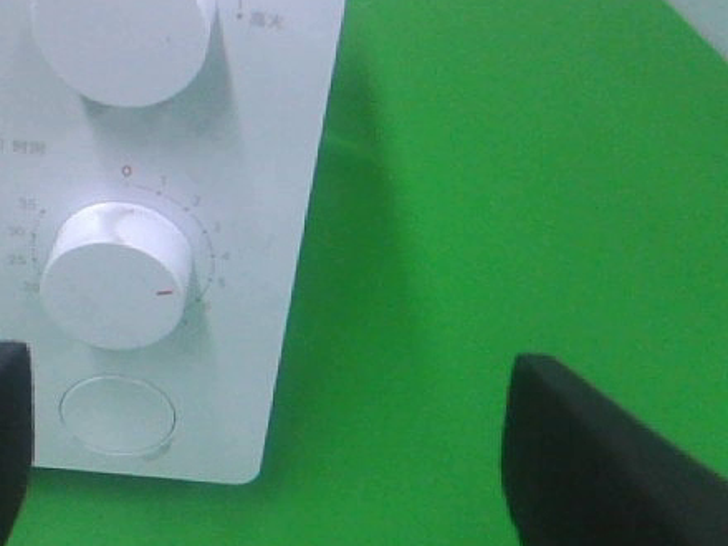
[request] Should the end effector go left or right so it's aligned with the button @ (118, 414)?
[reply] left
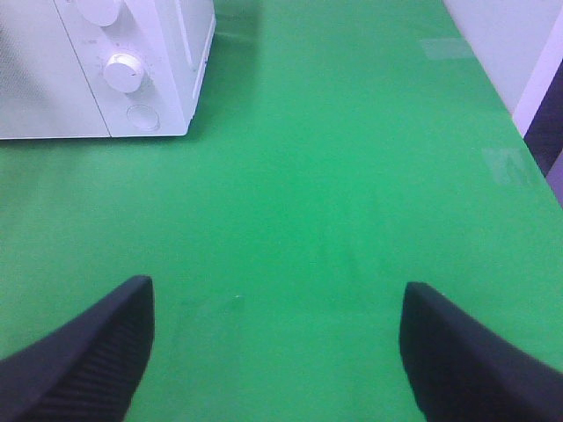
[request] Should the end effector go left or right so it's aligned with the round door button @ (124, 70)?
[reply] left
